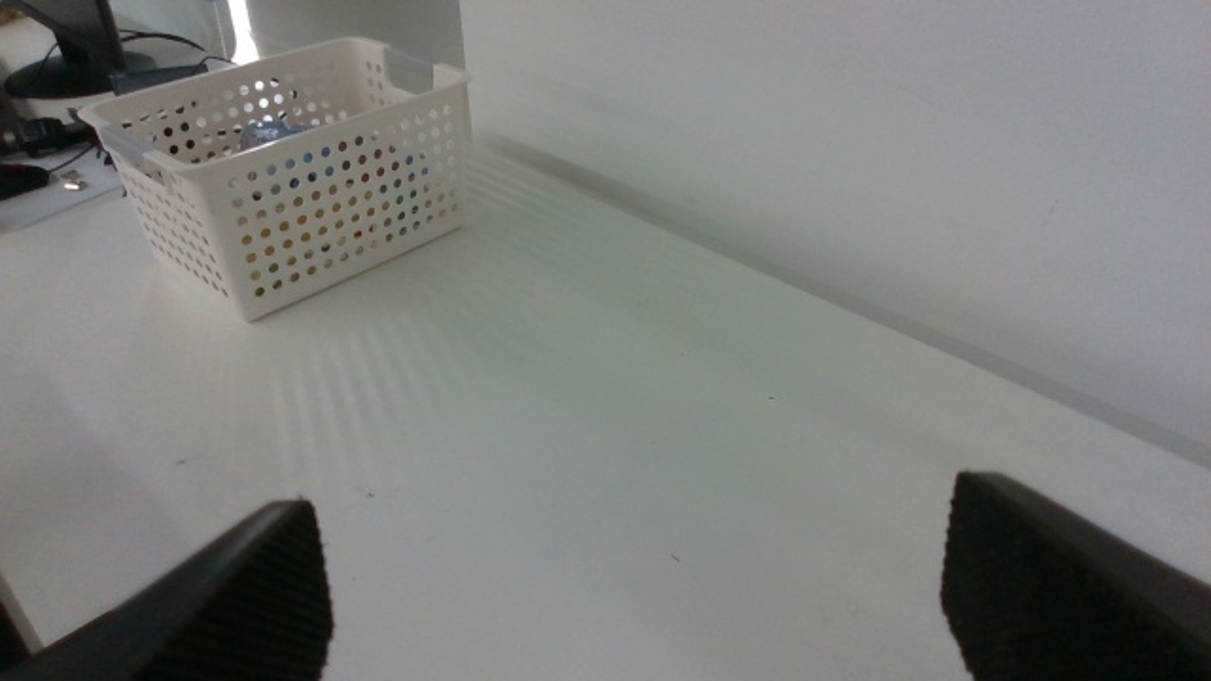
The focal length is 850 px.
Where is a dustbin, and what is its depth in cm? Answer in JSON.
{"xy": [324, 209], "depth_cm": 71.1}
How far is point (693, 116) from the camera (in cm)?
81.0
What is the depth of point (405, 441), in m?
0.582
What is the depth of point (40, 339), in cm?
69.1
